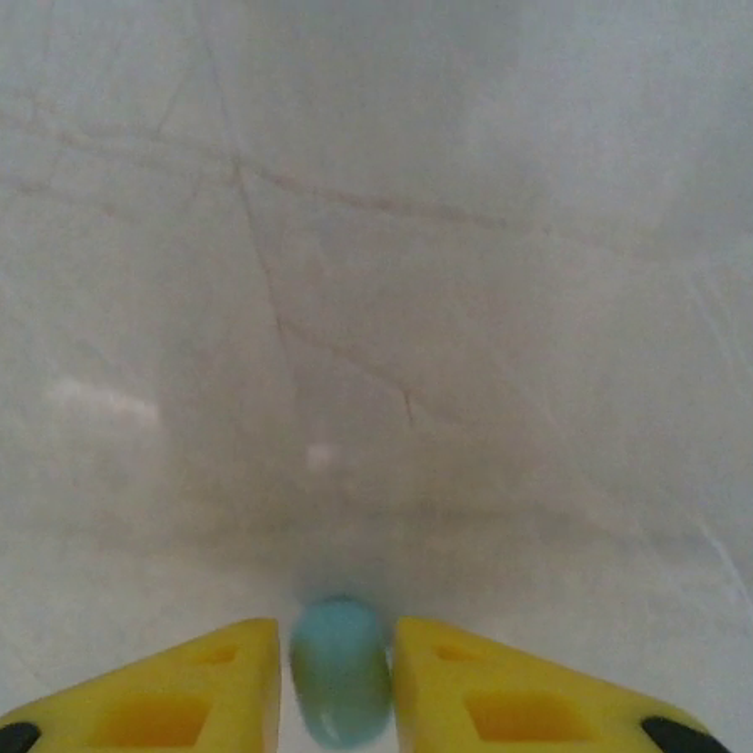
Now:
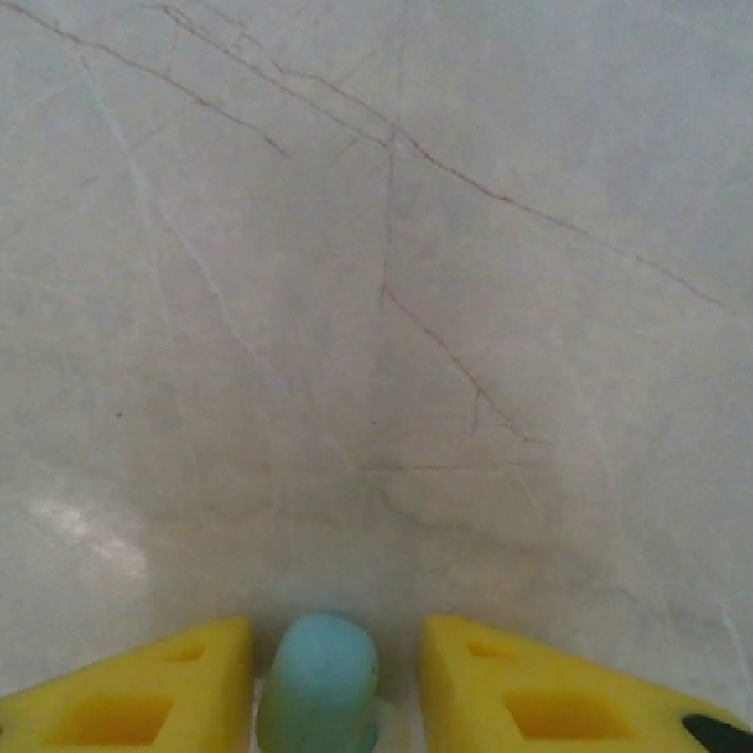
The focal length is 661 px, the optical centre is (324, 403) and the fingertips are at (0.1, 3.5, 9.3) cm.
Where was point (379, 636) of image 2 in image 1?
[380, 608]
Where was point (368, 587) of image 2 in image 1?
[355, 571]
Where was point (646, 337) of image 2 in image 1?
[569, 304]
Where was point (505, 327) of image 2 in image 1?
[415, 328]
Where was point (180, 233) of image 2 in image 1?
[60, 320]
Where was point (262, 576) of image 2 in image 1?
[255, 579]
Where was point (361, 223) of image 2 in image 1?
[234, 267]
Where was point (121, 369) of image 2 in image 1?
[61, 447]
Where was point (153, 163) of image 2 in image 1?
[5, 261]
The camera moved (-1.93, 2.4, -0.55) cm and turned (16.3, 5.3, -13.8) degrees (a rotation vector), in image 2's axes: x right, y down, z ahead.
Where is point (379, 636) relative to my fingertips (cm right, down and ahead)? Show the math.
Match in image 1: (380, 608)
Lens distortion: small
With the camera's turn undone = (380, 608) rotated by (-16.3, -5.3, 13.8) degrees = (240, 840)
Shift in y = 840 - 636 = 204 px
Pixels from centre = 840 - 403 = 437 px
Depth = (focal length * move down - pixels from centre * move ahead) / shift = (661 * 2.4 - 437 * (-0.55)) / 204 = (1586.4 - (-240.35)) / 204 = 1826.75 / 204 = 9.0 cm
Right of the camera = (x - centre x) * depth / focal length = (379 - 324) * 9.0 / 661 = 0.7 cm
Down from the camera = (y - centre y) * depth / focal length = (636 - 403) * 9.0 / 661 = 3.2 cm
Offset = (right, down, depth) - fingertips = (0.7, 3.2, 9.0) - (0.1, 3.5, 9.3) = (0.6, -0.3, -0.3) cm
Between the fingers? yes
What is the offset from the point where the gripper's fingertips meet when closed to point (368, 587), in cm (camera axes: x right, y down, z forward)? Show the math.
Match in image 1: (355, 571)
Lens distortion: small
With the camera's turn undone = (355, 571) rotated by (-16.3, -5.3, 13.8) degrees = (223, 788)
Shift in y = 788 - 587 = 201 px
Pixels from centre = 788 - 403 = 385 px
Depth = (focal length * move down - pixels from centre * move ahead) / shift = (661 * 2.4 - 385 * (-0.55)) / 201 = (1586.4 - (-211.75)) / 201 = 1798.15 / 201 = 8.9 cm
Right of the camera = (x - centre x) * depth / focal length = (368 - 324) * 8.9 / 661 = 0.6 cm
Down from the camera = (y - centre y) * depth / focal length = (587 - 403) * 8.9 / 661 = 2.5 cm
Offset = (right, down, depth) - fingertips = (0.6, 2.5, 8.9) - (0.1, 3.5, 9.3) = (0.5, -1.0, -0.4) cm
Between the fingers? maybe
